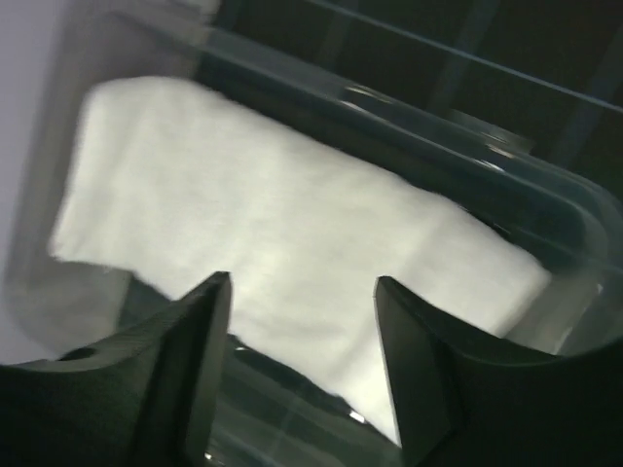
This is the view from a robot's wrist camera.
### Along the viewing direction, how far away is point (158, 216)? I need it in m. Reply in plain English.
Along the camera's viewing axis, point (158, 216) is 0.331 m out.

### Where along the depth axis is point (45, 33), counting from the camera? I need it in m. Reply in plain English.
The camera sees point (45, 33) at a depth of 0.295 m.

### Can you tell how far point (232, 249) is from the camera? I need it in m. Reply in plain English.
Point (232, 249) is at a depth of 0.327 m.

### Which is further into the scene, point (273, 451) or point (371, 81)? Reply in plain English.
Comparing point (371, 81) and point (273, 451), the more distant object is point (273, 451).

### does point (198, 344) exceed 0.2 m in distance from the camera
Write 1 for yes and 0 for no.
0

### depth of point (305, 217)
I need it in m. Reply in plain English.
Point (305, 217) appears at a camera distance of 0.310 m.

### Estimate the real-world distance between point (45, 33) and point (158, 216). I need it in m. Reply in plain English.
The distance from point (45, 33) to point (158, 216) is 0.164 m.

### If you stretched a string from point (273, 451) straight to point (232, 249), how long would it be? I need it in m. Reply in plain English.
Point (273, 451) and point (232, 249) are 0.234 m apart.

